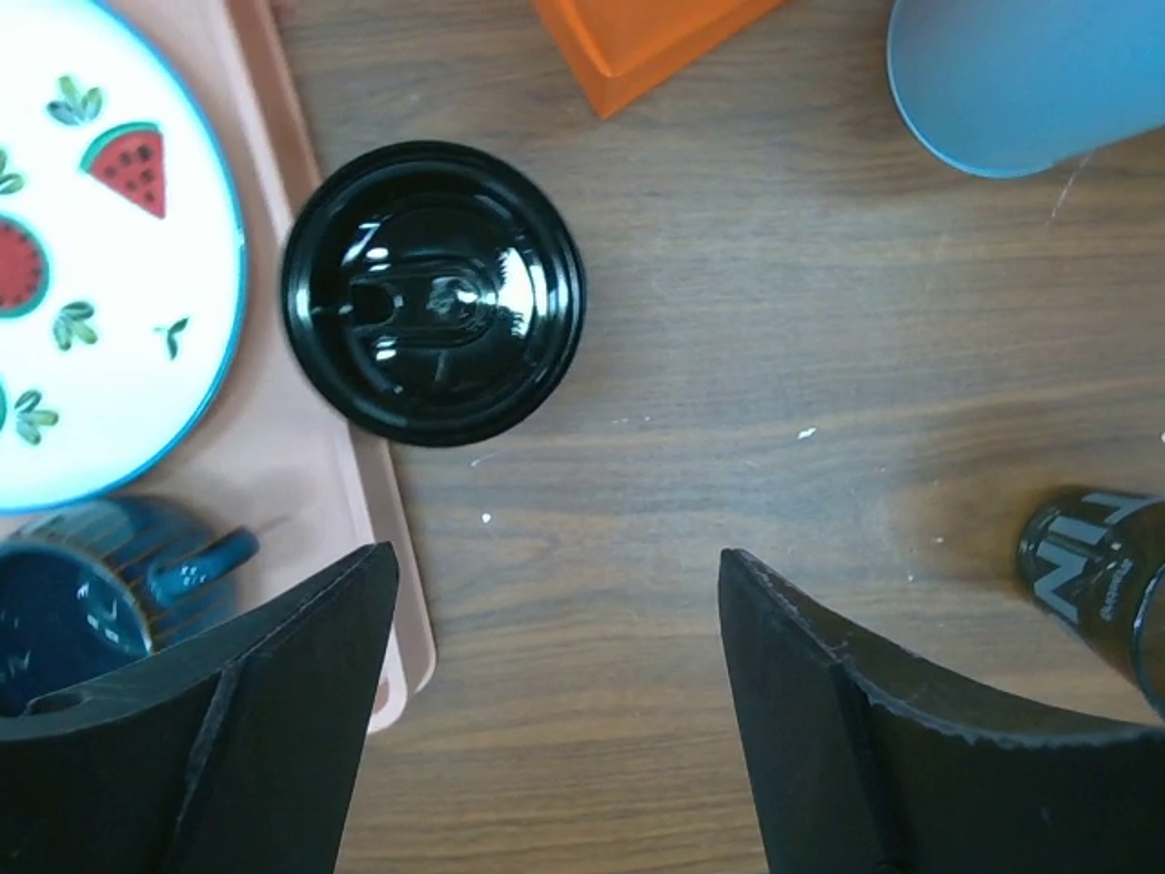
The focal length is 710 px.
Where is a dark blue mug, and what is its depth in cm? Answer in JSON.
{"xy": [73, 601], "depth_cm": 25.6}
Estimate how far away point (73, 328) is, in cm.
28.0
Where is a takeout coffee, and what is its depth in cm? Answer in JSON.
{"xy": [434, 292], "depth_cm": 22.8}
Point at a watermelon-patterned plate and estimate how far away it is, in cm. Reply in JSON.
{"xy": [91, 274], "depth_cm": 27.7}
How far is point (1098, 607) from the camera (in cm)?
26.8
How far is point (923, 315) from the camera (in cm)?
31.9
